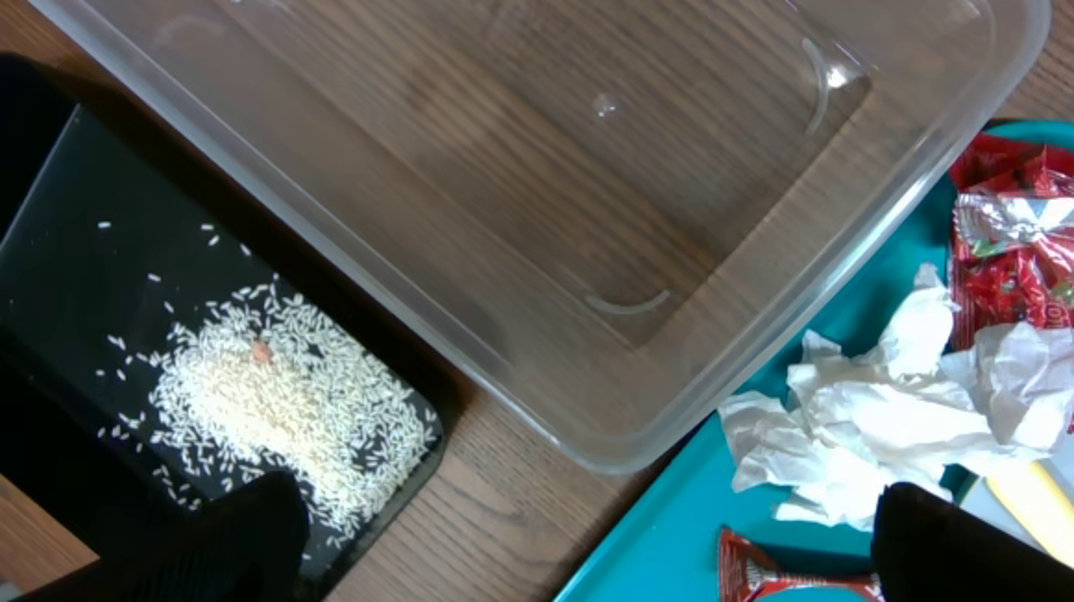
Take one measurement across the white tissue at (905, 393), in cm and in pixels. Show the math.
True span ≈ 12.9 cm
Opposite edges: (737, 465), (1059, 329)
Span in pixels = √((1059 - 737)² + (465 - 329)²) = 350 px
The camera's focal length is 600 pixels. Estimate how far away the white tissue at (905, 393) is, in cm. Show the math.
Distance = focal length · true span / span in pixels = 600 · 12.9 / 350 = 22.1 cm
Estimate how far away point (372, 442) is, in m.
0.308
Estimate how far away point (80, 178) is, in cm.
30.6
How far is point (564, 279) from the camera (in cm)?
28.2
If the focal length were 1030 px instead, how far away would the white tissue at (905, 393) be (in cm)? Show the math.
Distance = focal length · true span / span in pixels = 1030 · 12.9 / 350 = 38.0 cm
